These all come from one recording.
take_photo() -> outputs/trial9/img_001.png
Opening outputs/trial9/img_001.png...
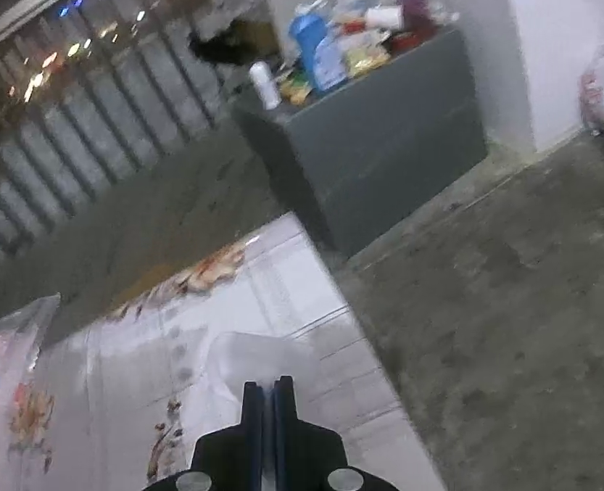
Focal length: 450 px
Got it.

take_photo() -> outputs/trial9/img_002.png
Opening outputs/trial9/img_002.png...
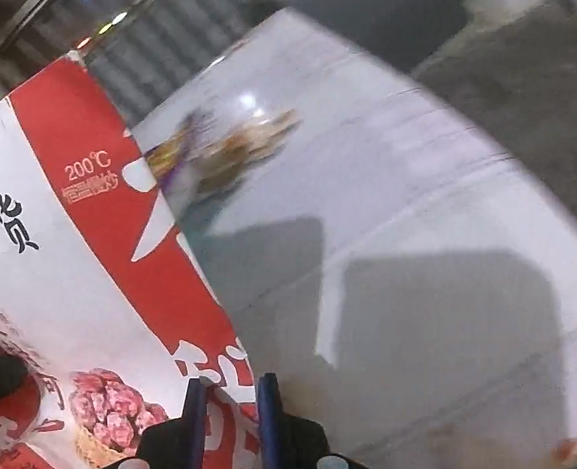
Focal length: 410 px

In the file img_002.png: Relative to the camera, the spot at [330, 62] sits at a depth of 343 mm.
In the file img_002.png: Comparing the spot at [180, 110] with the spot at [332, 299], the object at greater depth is the spot at [180, 110].
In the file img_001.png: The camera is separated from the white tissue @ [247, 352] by 147 mm.
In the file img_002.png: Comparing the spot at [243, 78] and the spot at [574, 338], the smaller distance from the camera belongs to the spot at [574, 338].
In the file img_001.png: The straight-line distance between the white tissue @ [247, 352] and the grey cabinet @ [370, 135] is 905 mm.
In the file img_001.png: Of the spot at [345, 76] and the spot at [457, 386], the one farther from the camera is the spot at [345, 76].
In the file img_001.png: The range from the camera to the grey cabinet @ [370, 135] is 987 mm.
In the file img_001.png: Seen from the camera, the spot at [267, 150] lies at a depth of 1096 mm.
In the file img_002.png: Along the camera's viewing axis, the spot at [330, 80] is 319 mm out.
